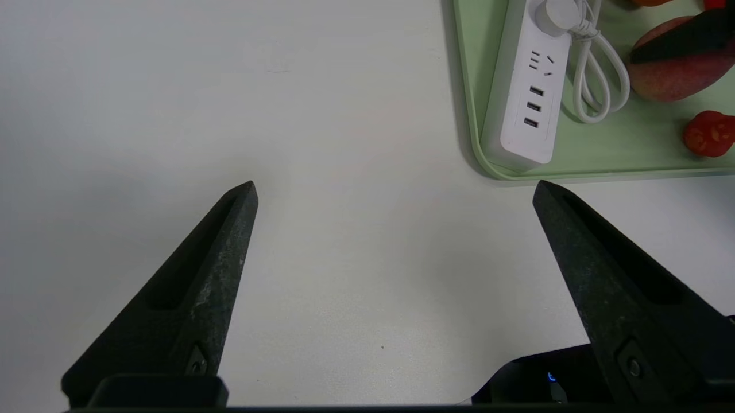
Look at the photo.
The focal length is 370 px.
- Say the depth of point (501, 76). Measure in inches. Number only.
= 12
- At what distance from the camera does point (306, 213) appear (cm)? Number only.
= 27
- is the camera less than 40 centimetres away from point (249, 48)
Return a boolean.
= True
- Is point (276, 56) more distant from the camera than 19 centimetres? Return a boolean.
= True
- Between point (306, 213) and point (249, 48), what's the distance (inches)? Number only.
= 5
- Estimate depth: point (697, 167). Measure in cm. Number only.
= 37
